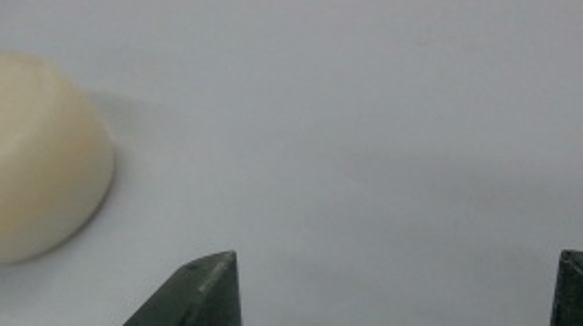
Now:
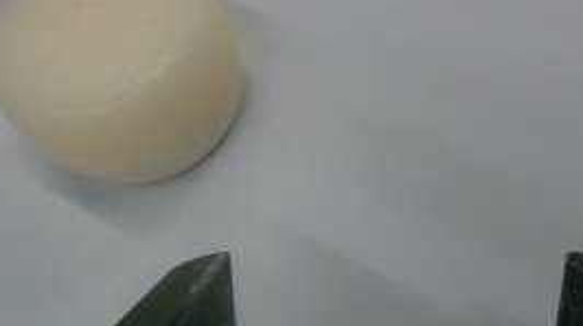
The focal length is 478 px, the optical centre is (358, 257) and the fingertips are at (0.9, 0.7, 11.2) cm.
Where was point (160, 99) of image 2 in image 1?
[15, 173]
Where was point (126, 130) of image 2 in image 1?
out of view
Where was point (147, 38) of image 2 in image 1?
[1, 121]
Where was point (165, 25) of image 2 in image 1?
[19, 109]
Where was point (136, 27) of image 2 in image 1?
out of view
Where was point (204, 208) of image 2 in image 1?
[82, 276]
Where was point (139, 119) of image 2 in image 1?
out of view
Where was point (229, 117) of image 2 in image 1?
[98, 189]
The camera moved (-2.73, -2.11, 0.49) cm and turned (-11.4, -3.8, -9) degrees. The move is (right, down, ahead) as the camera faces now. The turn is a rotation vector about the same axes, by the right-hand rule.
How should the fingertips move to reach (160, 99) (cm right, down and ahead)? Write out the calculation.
In image 1: (15, 173)
Lens distortion: small
Corrected for the turn = (15, 173) rotated by (11.4, 3.8, 9) degrees = (65, 24)
Disparity in x = 65 − 160 = -95 px
Pixels from centre = 65 − 358 = -293 px
Depth = (focal length × move right − pixels from centre × move ahead) ÷ disparity = (478 × (-2.73) − (-293) × 0.49) ÷ (-95) = (-1304.94 − (-143.57)) ÷ (-95) = -1161.37 ÷ (-95) = 12.2 cm
Right of the camera = (x − centre x) × depth ÷ focal length = (160 − 358) × 12.2 ÷ 478 = -5.1 cm
Down from the camera = (y − centre y) × depth ÷ focal length = (99 − 257) × 12.2 ÷ 478 = -4.0 cm
From the fingertips = (right, down, depth) − fingertips = (-5.1, -4.0, 12.2) − (0.9, 0.7, 11.2) = (-6.0, -4.7, 1.0) cm
Between the fingers? no
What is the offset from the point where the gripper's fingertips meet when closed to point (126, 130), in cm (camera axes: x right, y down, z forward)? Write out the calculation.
In image 1: out of view, so can't triangulate
Depth ≈ 11.8 cm
Right of the camera = (x − centre x) × depth ÷ focal length = (126 − 358) × 11.8 ÷ 478 = -5.7 cm
Down from the camera = (y − centre y) × depth ÷ focal length = (130 − 257) × 11.8 ÷ 478 = -3.1 cm
From the fingertips = (right, down, depth) − fingertips = (-5.7, -3.1, 11.8) − (0.9, 0.7, 11.2) = (-6.6, -3.8, 0.6) cm
Between the fingers? no
